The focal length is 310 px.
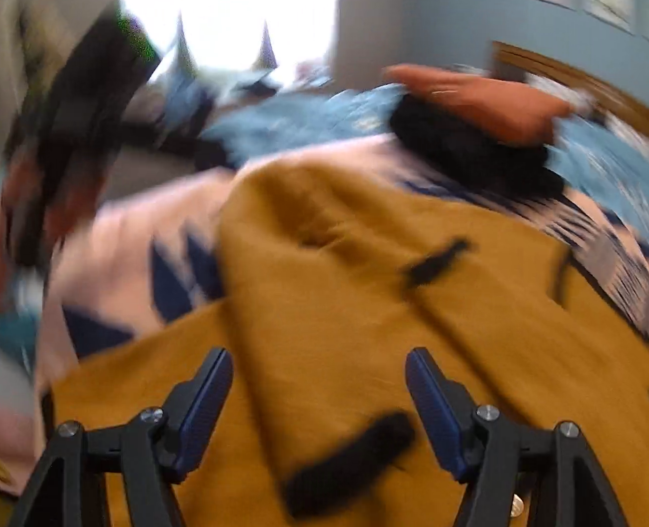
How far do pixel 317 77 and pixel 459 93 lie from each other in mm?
2332

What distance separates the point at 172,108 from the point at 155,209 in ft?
5.912

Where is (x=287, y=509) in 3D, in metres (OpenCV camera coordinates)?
(-0.016, 0.111, 0.105)

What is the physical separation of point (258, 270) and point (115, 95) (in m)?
0.163

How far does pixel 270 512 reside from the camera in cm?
10.4

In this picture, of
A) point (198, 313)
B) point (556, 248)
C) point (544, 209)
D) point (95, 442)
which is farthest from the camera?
point (544, 209)

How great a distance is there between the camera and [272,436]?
0.131 metres

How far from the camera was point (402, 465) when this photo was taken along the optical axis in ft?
0.406

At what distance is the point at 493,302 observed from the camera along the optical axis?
187mm

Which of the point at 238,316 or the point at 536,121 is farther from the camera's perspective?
the point at 536,121

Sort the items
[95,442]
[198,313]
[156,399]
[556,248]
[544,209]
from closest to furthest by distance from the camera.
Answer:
[95,442]
[156,399]
[198,313]
[556,248]
[544,209]

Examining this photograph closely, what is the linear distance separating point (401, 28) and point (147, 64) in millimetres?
2989

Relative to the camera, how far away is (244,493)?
0.111 meters

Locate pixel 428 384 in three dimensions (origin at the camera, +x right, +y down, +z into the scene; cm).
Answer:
(3.5, 4.0, 9.3)

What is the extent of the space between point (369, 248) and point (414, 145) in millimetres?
287

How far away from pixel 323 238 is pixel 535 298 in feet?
0.563

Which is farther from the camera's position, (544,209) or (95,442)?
(544,209)

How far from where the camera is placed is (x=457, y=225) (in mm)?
275

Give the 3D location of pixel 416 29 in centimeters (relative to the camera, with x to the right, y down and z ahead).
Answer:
(85.3, -214.4, 211.0)

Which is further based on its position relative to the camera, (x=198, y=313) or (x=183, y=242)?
(x=183, y=242)

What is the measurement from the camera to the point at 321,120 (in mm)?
908

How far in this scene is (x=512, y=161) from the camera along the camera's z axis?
310 millimetres

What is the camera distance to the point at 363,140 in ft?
1.699
